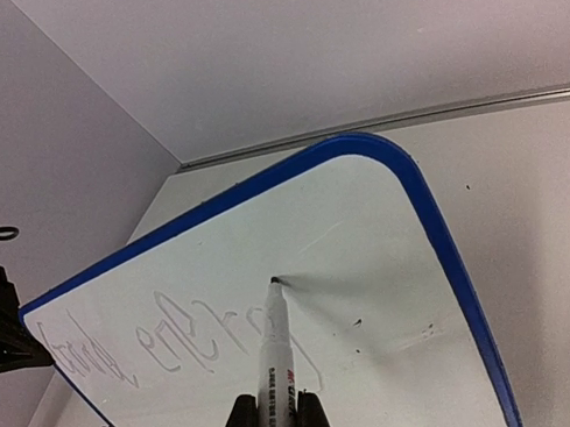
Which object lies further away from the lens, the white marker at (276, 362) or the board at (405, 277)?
The board
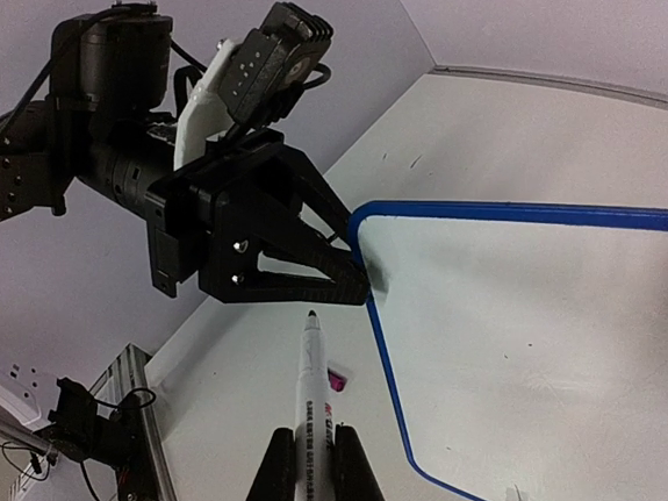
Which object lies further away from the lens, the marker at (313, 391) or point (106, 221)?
Point (106, 221)
